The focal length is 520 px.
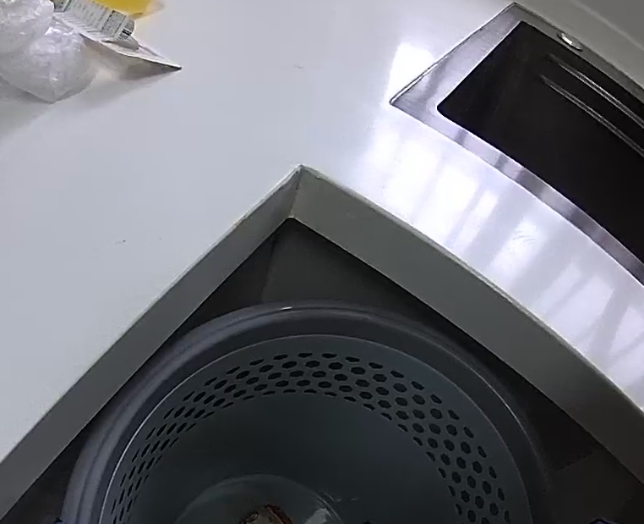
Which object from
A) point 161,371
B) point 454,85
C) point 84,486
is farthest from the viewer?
point 454,85

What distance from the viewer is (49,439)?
0.519ft

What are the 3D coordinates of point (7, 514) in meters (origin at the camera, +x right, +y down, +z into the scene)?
(-0.127, 0.098, 0.163)

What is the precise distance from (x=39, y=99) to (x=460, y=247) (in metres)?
0.234

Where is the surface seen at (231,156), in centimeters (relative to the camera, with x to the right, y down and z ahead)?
(-4.1, -5.2, 24.6)

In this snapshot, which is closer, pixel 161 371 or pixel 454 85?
pixel 161 371

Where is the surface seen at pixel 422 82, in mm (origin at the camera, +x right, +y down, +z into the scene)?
(73, -128, 347)

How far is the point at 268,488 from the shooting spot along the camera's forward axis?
44.0cm

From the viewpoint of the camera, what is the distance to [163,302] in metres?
0.191

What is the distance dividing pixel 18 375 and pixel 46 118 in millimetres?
153

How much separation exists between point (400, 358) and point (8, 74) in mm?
265

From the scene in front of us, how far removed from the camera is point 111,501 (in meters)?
0.213

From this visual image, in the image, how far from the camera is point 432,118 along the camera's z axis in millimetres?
317

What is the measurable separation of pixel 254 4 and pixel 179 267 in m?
0.276

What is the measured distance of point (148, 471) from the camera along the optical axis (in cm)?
26.9

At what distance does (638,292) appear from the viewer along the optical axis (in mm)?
272

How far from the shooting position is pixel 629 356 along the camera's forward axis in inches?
9.30

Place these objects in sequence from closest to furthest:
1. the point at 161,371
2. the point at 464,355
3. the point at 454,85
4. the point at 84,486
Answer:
the point at 84,486, the point at 161,371, the point at 464,355, the point at 454,85

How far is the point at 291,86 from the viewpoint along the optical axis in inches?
11.81

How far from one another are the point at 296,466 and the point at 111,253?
0.982 feet

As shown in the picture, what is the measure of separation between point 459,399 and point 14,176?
0.268 meters

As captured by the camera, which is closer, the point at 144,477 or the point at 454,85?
the point at 144,477
